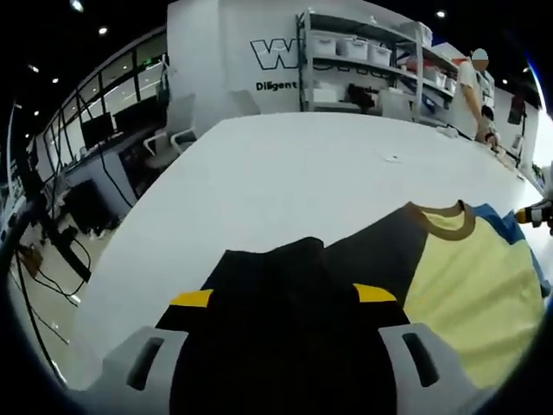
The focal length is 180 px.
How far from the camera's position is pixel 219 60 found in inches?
62.32

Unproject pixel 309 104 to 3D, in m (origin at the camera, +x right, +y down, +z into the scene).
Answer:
(0.298, -1.061, 1.663)

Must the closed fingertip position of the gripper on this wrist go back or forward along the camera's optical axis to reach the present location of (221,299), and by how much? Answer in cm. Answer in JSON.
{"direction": "back", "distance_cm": 3.5}

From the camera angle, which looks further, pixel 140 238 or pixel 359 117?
pixel 359 117

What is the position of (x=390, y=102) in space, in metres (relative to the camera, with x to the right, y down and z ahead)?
(1.263, -1.200, 1.568)

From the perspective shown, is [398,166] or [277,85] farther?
[277,85]

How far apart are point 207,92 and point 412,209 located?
2.350 meters

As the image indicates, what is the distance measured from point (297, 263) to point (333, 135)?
16.08 inches

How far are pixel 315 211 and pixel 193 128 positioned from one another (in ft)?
5.275

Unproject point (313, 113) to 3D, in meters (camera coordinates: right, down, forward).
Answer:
(0.150, -0.431, 0.760)

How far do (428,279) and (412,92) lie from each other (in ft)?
11.069

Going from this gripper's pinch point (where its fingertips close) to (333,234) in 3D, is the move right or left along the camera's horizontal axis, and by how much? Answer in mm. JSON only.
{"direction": "right", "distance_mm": 53}

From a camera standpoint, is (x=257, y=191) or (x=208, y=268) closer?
(x=208, y=268)

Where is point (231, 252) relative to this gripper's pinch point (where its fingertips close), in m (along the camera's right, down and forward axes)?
(-0.042, -0.010, 0.031)

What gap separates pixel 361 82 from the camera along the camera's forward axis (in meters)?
2.011

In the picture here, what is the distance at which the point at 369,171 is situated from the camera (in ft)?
0.894

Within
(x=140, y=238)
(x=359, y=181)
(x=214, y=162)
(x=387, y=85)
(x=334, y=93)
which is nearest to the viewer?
(x=140, y=238)

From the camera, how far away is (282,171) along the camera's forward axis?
282 millimetres

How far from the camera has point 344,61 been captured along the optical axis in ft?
5.107

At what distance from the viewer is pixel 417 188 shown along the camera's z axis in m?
0.228

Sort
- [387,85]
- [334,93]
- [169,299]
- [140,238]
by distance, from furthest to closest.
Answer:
1. [387,85]
2. [334,93]
3. [140,238]
4. [169,299]

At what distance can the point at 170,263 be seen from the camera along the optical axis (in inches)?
5.84

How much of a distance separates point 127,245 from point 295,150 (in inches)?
13.12

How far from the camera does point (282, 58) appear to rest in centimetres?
179.7

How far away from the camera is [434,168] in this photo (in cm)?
29.1

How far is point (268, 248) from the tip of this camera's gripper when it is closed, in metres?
0.041

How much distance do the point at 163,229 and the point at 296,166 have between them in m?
0.219
